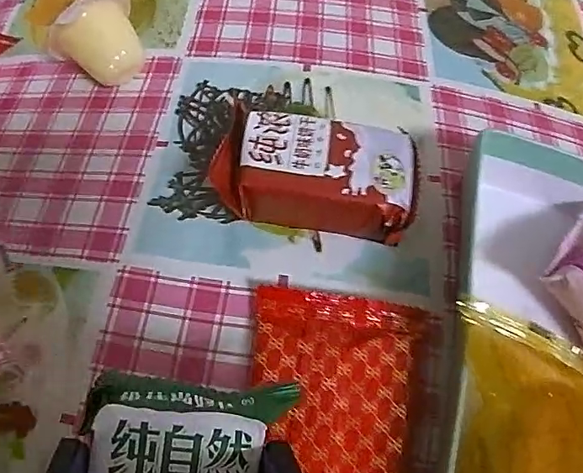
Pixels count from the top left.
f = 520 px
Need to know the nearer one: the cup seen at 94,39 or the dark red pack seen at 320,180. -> dark red pack
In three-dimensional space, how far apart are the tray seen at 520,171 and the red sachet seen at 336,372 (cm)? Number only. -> 12
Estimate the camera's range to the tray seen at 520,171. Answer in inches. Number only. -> 8
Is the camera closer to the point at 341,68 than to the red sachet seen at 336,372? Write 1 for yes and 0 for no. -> 0
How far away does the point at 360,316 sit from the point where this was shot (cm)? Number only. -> 18
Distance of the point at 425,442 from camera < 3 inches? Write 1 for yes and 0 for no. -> 0
